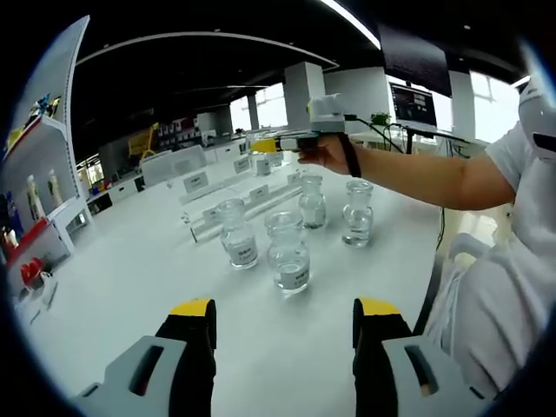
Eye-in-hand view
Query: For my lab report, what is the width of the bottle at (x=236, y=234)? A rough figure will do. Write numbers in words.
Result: Four centimetres
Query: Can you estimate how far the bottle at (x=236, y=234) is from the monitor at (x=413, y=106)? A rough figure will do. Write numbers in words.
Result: One hundred eleven centimetres
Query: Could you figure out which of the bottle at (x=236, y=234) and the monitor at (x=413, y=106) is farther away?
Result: The monitor
